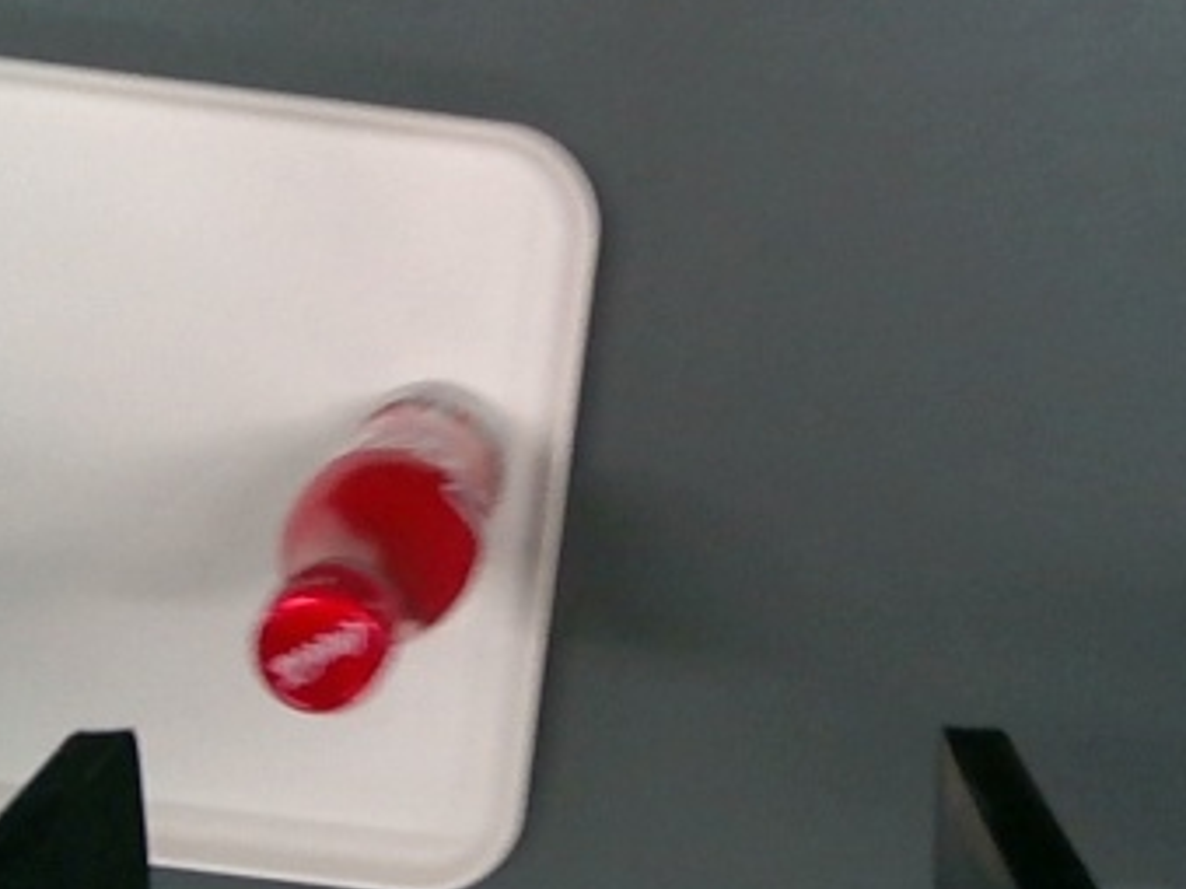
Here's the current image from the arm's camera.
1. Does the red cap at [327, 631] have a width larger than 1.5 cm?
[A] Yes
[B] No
[A]
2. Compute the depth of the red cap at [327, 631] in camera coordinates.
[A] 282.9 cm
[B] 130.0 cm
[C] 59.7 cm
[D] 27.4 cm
[D]
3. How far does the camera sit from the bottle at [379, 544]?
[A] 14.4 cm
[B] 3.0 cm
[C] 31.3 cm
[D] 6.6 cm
[C]
